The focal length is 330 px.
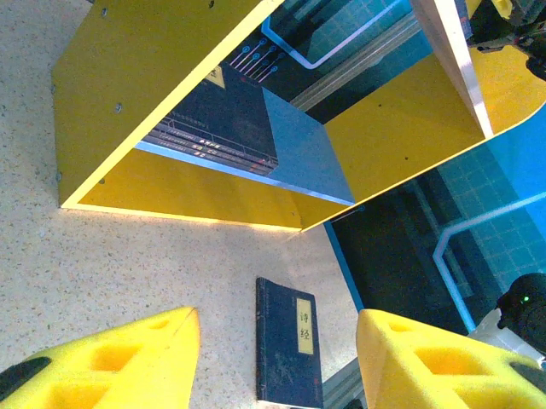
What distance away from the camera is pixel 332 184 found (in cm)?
63.1

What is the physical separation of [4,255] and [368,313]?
1.156 ft

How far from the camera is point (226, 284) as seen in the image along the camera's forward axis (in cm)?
50.5

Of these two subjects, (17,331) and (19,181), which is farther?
(19,181)

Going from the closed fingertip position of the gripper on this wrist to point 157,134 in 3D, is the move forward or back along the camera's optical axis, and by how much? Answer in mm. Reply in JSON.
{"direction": "forward", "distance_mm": 208}

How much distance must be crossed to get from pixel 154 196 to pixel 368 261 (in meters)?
0.599

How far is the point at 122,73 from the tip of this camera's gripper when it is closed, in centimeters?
30.4

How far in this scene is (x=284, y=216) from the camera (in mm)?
706

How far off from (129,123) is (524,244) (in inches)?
29.98

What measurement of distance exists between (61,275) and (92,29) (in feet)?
0.881

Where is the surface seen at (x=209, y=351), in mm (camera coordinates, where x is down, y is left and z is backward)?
(192, 83, -429)

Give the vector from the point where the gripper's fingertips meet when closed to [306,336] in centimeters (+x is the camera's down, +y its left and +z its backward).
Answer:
(19.7, -5.7, -48.1)

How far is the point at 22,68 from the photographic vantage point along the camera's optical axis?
0.403 metres

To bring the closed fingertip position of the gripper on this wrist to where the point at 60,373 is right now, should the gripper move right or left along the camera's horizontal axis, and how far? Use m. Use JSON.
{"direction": "left", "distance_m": 0.039}

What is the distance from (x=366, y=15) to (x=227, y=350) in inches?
30.54

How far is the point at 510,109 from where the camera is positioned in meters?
0.539

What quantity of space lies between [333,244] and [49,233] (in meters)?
0.664

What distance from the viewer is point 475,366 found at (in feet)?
0.205

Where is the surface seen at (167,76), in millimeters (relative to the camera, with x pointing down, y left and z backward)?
(-102, 84, -263)

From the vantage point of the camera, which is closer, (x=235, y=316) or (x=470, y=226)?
(x=235, y=316)

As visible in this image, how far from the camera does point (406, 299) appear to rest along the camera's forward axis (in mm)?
801

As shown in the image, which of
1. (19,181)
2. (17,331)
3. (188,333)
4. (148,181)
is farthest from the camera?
(148,181)

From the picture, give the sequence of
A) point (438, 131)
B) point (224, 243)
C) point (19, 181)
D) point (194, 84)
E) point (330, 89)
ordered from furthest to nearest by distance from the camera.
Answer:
point (330, 89), point (438, 131), point (224, 243), point (19, 181), point (194, 84)

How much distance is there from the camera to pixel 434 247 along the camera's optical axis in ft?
2.532

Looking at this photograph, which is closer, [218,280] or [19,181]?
[19,181]

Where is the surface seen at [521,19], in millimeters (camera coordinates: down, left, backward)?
(-158, -213, -282)

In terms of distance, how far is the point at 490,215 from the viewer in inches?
27.99
